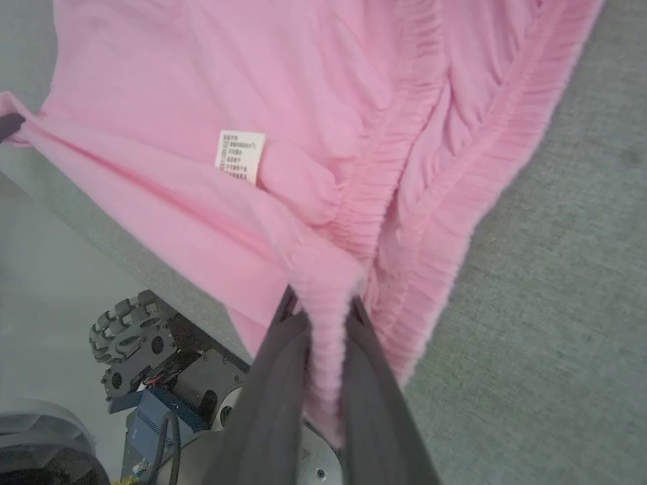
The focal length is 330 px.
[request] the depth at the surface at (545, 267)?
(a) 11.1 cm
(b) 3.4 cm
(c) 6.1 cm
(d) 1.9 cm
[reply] a
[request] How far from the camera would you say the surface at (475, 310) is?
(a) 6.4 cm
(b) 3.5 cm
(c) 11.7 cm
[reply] c
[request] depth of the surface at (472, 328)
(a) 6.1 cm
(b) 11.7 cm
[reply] b
